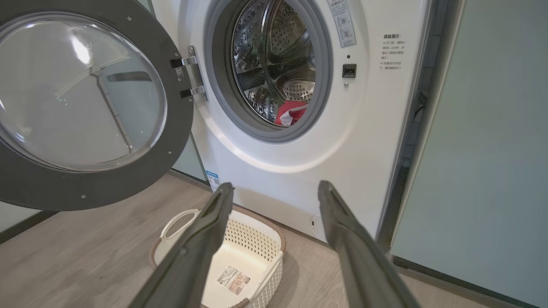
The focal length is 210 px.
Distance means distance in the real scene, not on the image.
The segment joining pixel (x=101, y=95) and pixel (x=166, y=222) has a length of fifty-one centimetres.
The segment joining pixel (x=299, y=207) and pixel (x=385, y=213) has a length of twenty-two centimetres.
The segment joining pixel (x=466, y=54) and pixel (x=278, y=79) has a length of sixty-one centimetres.
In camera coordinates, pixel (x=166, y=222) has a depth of seventy-seven centimetres.
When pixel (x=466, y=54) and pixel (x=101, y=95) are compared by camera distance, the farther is pixel (x=101, y=95).
